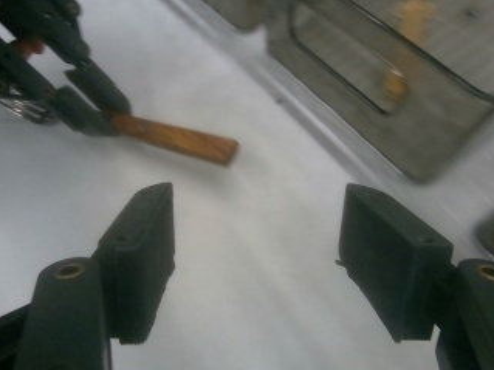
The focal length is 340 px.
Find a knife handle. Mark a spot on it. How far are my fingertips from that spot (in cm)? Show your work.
Where the fingertips would meet: pixel (253, 203), depth ≈ 11.2 cm
Knife handle: pixel (208, 147), depth ≈ 19.1 cm
Forward = object depth − fingertip depth = 19.1 − 11.2 = 7.9 cm
Right of the fingertips ≈ -1.9 cm
Down from the fingertips ≈ -2.7 cm
Distance = √(forward² + right² + down²) = √(7.9² + (-1.9)² + (-2.7)²) = 8.6 cm
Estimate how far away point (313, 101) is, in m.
0.227
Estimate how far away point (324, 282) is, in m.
0.176
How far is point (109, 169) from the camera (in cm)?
22.6
